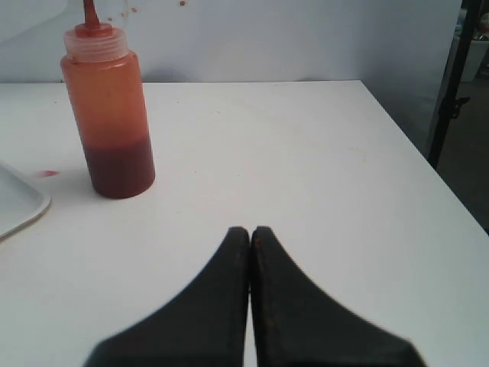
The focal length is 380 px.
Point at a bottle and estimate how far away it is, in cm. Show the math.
Pixel: (111, 115)
Edge pixels: (71, 108), (142, 89)
Size in pixels = sqrt((142 - 71)^2 + (108 - 89)^2) = 73 px
True size: about 6.9 cm
Distance = focal length * true size / size in pixels = 380 * 6.9 / 73 = 35.9 cm
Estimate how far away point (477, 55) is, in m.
2.775
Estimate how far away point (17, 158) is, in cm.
47.9
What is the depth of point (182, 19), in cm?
65.2
